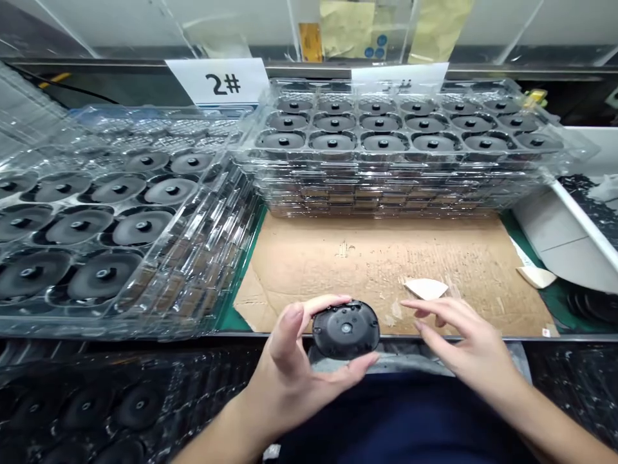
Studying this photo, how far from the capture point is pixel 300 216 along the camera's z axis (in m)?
0.43

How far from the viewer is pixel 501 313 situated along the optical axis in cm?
27.2

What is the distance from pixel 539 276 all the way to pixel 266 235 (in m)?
0.51

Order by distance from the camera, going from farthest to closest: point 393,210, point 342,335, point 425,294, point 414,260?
1. point 393,210
2. point 414,260
3. point 425,294
4. point 342,335

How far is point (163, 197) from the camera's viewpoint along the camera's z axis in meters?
0.30

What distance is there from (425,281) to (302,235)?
252 mm

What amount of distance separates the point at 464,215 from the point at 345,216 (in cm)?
25.1

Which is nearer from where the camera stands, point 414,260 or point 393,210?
point 414,260

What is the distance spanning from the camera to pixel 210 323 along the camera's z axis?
0.31 metres

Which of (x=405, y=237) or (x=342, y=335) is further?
(x=405, y=237)

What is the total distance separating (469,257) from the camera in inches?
12.84

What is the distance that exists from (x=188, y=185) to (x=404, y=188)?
12.59 inches

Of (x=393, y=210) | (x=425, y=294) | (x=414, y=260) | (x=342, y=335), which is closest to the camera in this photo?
(x=342, y=335)

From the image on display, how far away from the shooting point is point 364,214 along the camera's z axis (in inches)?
16.06

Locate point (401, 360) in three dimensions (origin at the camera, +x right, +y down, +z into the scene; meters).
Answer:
(0.141, 0.259, 0.284)

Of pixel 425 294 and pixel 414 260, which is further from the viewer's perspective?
pixel 414 260

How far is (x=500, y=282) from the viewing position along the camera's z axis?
29.4 cm

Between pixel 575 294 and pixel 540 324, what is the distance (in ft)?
0.28

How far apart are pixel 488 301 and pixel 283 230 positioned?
0.40 m

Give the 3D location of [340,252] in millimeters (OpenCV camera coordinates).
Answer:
(61, 51, 373)

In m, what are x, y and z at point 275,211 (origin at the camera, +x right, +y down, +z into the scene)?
(-0.066, -0.054, 0.427)

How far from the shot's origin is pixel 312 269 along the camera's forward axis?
1.187ft

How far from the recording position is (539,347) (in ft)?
1.14
